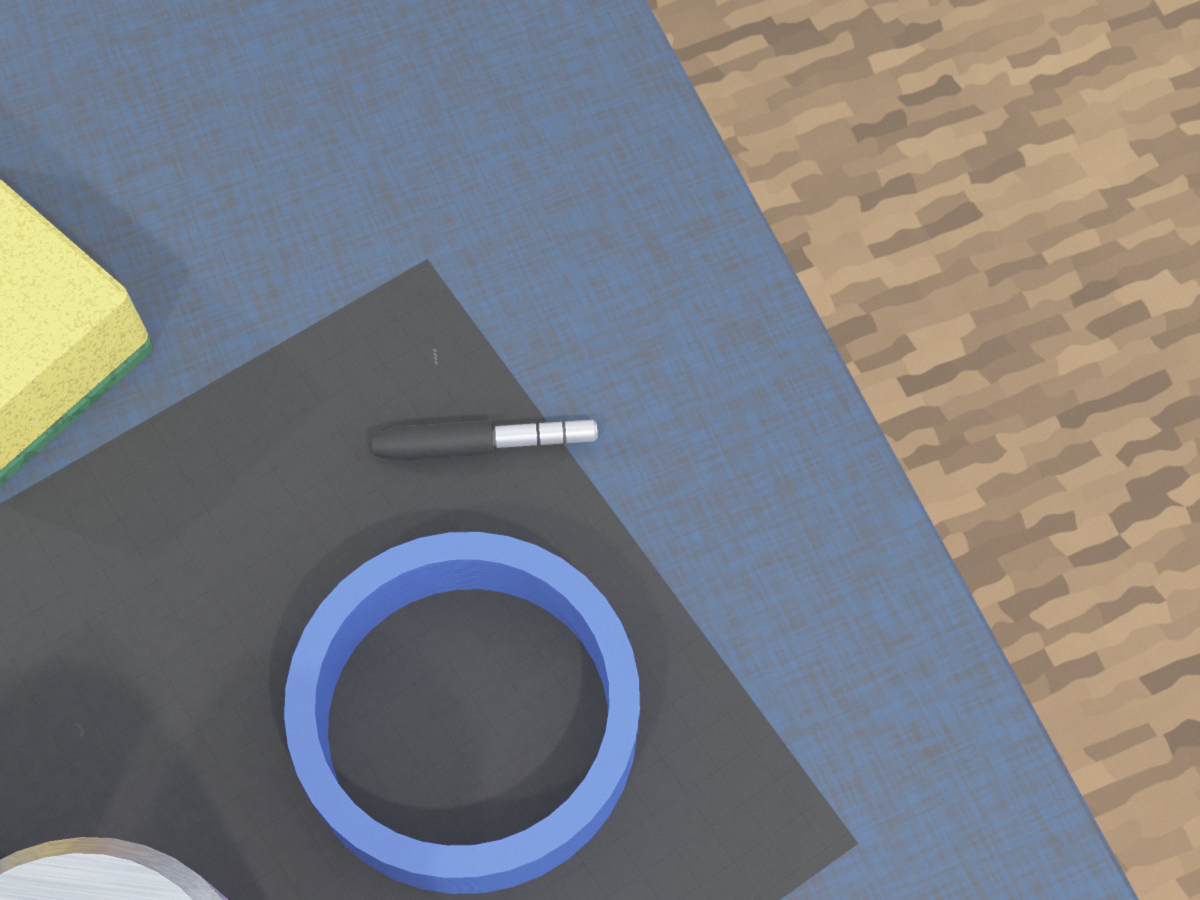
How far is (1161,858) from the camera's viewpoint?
1.148 meters

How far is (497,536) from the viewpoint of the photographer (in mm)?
457

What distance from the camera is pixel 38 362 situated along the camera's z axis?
466mm

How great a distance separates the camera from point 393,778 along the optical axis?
455 mm

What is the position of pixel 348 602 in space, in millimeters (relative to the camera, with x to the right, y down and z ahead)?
(-66, 40, 449)

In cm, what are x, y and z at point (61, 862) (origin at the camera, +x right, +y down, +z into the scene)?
(-10.7, 8.2, 33.7)

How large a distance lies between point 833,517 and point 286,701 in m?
0.162

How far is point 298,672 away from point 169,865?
0.348 feet

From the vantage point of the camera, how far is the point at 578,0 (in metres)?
0.560

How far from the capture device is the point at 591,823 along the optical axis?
0.431 m

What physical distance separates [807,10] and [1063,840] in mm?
1092

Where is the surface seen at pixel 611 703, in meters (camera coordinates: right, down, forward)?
(0.003, 0.065, 0.439)

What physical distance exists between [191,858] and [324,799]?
4.6cm

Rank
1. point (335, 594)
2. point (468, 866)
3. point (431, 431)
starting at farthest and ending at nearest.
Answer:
point (431, 431), point (335, 594), point (468, 866)

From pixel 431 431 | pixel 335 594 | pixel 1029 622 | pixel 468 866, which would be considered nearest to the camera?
pixel 468 866

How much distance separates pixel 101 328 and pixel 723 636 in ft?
0.635

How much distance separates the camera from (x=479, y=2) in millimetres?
559

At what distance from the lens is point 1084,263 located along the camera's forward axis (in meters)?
1.335

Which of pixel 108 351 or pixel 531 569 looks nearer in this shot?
pixel 531 569

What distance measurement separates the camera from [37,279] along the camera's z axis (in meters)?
0.476

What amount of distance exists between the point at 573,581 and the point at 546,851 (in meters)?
0.071

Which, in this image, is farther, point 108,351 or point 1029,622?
point 1029,622

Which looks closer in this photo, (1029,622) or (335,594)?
(335,594)
